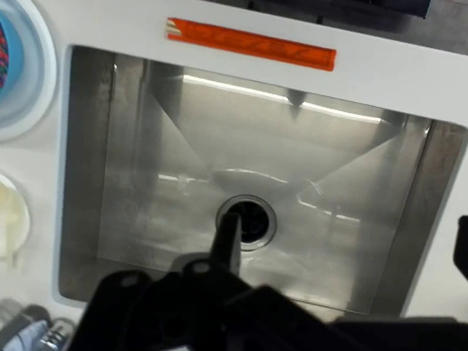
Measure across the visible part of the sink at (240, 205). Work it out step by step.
Real span ~ 55.4 cm
Endpoints: (66, 170), (428, 243)
Span in the image = sqrt((428 - 66)**2 + (243 - 170)**2) = 369 px
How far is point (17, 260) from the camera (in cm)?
61.1
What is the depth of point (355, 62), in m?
0.52
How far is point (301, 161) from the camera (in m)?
0.72
